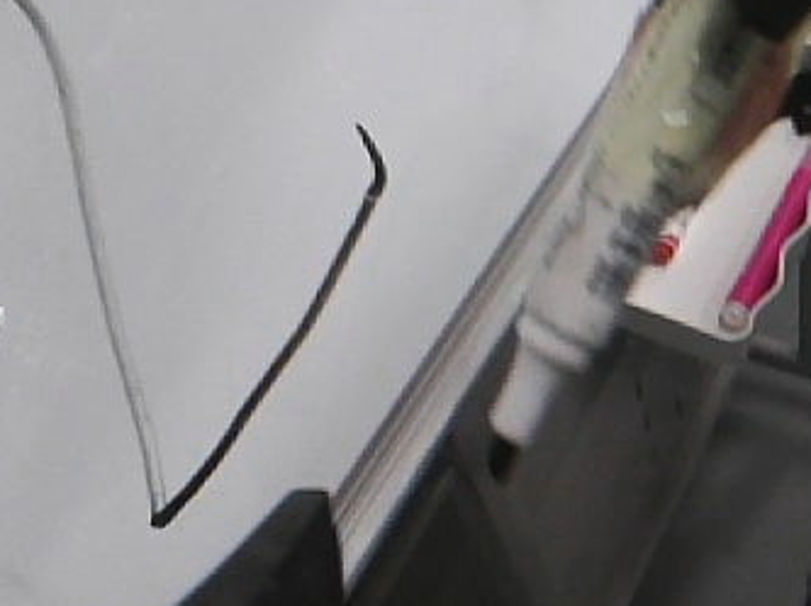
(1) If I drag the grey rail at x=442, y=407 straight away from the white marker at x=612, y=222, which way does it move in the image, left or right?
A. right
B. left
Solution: B
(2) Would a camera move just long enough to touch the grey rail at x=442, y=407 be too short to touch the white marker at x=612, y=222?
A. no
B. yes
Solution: A
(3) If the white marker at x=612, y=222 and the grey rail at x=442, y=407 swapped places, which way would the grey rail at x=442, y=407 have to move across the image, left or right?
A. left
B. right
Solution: B
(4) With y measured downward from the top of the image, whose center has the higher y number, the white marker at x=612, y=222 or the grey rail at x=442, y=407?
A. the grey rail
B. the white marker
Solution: A
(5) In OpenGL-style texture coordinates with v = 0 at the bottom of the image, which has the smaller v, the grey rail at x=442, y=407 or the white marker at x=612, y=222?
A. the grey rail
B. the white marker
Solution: A
